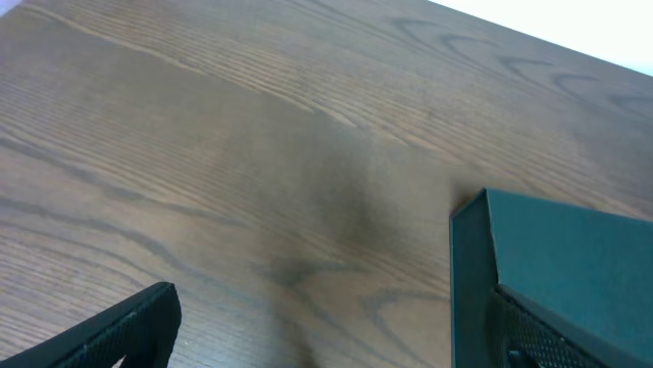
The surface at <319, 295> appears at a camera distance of 13.3 inches.
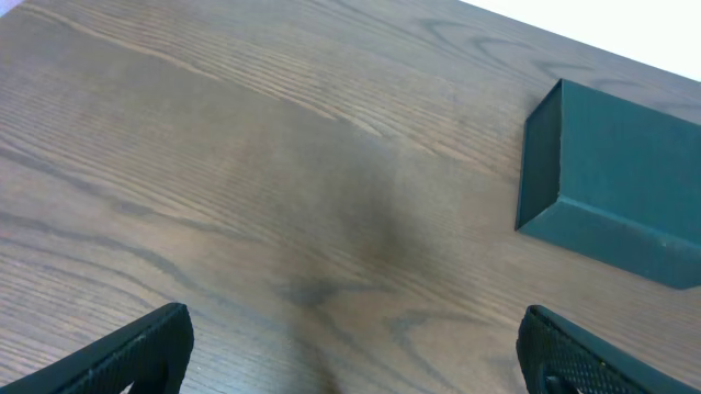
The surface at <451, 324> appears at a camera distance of 13.7 inches.
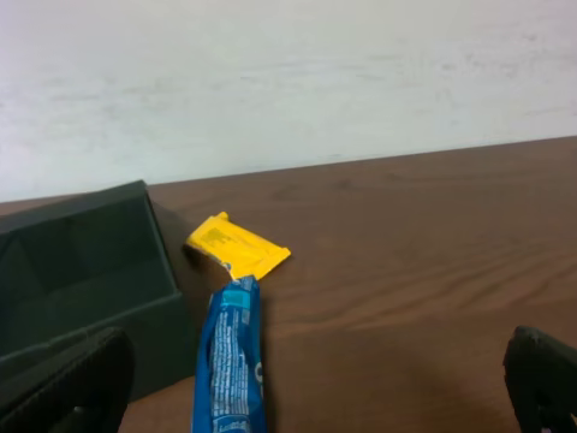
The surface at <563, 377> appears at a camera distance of 2.7 inches.
